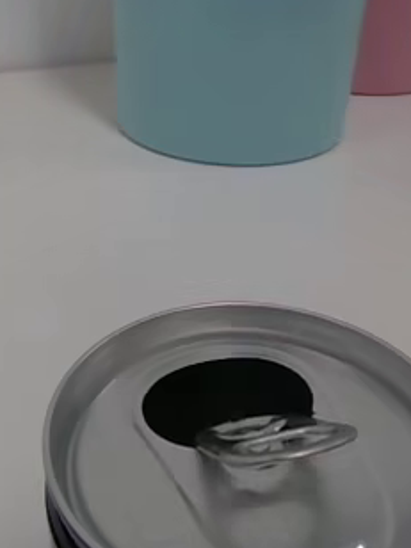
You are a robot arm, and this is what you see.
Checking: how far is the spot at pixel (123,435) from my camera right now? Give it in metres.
Estimated at 0.089 metres.
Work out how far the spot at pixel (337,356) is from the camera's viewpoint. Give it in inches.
The depth is 4.1 inches.
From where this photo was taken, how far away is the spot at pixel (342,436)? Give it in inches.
It's about 3.4 inches away.
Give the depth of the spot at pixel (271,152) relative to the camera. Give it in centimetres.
About 41.1 centimetres.
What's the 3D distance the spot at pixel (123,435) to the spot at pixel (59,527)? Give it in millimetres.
Approximately 14 millimetres.
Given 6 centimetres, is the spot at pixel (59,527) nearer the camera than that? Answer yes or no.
no
